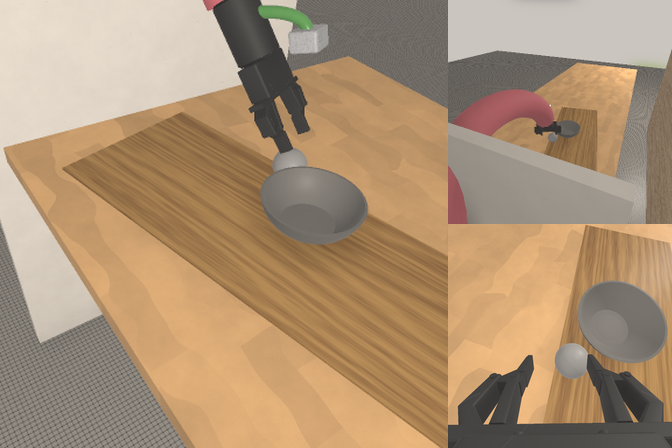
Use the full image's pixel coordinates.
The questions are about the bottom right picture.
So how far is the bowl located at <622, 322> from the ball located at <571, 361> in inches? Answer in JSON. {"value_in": 4.9}
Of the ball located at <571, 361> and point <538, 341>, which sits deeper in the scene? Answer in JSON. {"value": "point <538, 341>"}
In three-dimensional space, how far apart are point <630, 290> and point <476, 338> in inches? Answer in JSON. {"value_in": 9.9}
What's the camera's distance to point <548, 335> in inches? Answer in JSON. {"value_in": 6.7}
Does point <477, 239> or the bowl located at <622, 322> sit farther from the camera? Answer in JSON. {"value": "point <477, 239>"}
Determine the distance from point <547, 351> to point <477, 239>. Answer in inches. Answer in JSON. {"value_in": 11.5}
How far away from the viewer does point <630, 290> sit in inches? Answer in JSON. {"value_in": 6.5}
